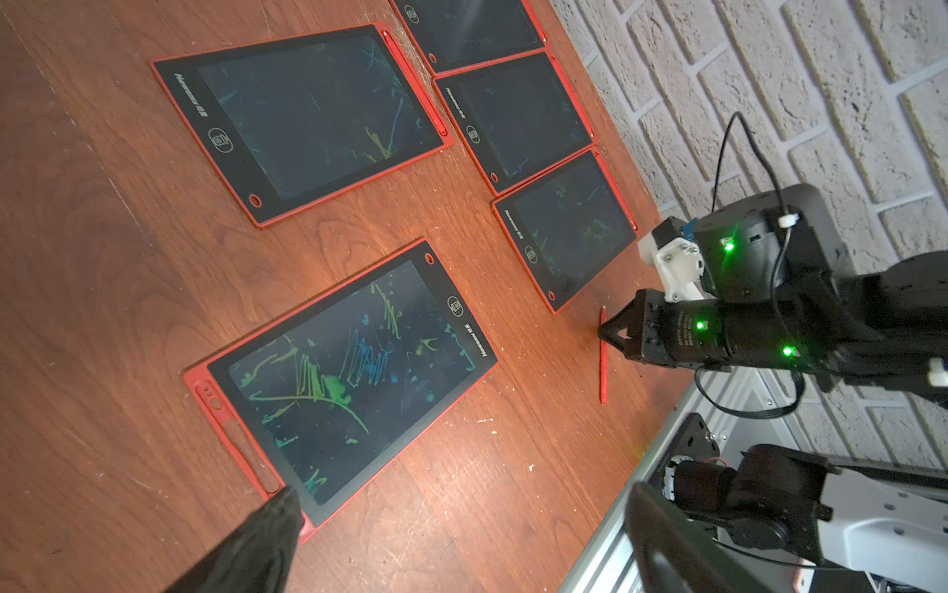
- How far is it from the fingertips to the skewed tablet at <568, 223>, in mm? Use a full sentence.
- From the fingertips, the distance to the skewed tablet at <568, 223> comes to 383 mm.
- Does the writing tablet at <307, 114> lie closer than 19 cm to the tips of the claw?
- no
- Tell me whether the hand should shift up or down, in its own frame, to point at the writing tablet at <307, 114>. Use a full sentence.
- In the gripper frame, the vertical direction toward the writing tablet at <307, 114> is up.
